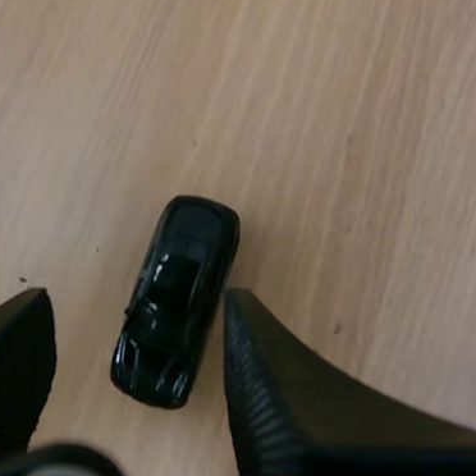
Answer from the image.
Tell me if the car would slide into a 1 cm opening without touching the sides.
1) Yes
2) No
Answer: 2) No
What does the car measure lengthwise?
1) 3.1 cm
2) 1.4 cm
3) 14.6 cm
4) 6.7 cm
Answer: 4) 6.7 cm
Estimate how far from the lens the car is.
1) 56.4 cm
2) 29.4 cm
3) 8.0 cm
4) 15.3 cm
Answer: 4) 15.3 cm
